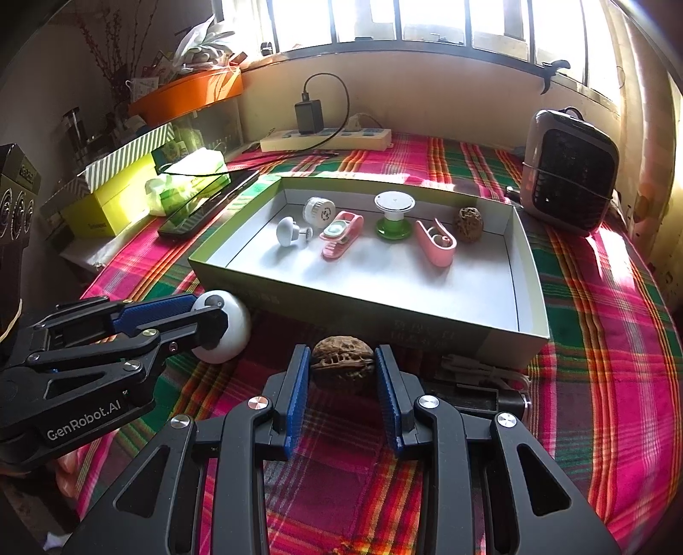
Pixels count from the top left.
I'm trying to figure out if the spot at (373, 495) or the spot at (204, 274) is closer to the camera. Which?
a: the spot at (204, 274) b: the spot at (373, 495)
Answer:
b
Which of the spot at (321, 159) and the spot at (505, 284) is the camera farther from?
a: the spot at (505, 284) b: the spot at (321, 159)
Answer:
b
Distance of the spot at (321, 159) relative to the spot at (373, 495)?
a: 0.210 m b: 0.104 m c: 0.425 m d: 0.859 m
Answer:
c
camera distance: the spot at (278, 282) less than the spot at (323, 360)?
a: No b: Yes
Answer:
a
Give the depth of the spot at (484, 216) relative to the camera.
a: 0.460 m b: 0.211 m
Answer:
b
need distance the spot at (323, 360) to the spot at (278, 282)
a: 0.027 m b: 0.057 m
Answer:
b
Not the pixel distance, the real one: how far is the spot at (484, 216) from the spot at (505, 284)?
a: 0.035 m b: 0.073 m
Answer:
b
